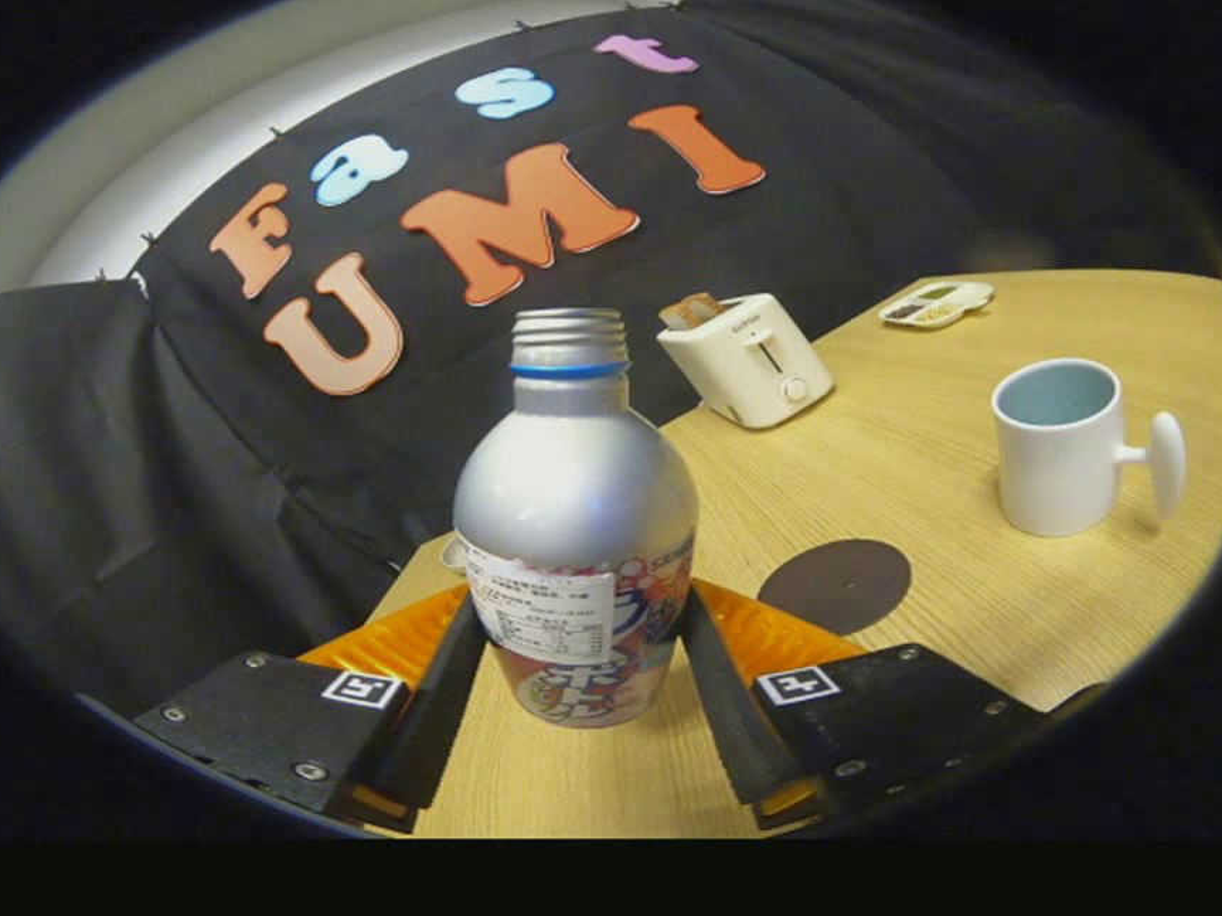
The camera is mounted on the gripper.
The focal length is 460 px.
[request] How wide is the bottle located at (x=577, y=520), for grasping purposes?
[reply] About 5.7 cm, judging by the image.
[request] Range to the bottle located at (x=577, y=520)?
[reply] Around 9.3 cm.
